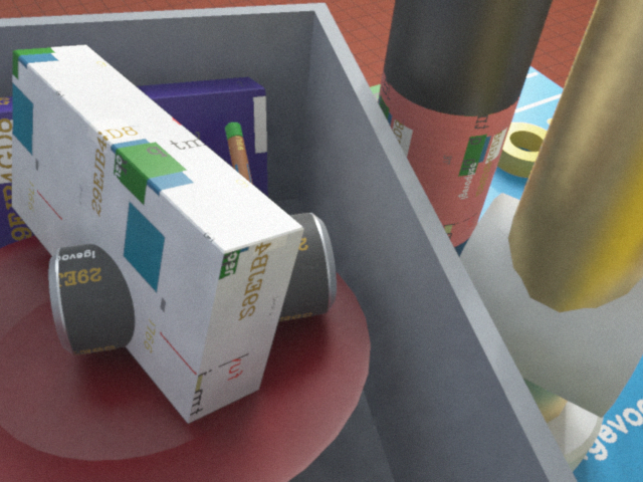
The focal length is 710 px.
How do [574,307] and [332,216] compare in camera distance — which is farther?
[332,216]

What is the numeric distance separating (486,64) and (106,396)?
0.268 metres

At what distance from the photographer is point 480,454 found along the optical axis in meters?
0.298

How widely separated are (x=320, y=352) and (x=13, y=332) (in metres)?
0.164

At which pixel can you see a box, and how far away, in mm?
(153,222), 294 mm

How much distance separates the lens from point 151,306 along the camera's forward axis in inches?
12.32

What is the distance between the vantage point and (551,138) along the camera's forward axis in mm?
314

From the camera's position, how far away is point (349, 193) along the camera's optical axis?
0.441 meters

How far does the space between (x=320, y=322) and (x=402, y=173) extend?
0.089m

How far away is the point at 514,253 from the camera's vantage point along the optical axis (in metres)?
0.351

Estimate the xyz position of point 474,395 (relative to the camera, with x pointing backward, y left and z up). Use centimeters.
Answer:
(-29.7, -6.3, -6.4)

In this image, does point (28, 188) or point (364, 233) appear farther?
point (364, 233)

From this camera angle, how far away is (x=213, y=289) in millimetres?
273

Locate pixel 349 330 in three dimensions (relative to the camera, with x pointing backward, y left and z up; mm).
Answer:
(-365, -14, -46)

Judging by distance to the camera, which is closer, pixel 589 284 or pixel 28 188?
pixel 589 284

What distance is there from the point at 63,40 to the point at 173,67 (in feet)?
0.233

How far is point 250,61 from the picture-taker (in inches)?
19.09

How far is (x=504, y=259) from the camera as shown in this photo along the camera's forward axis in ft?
1.165
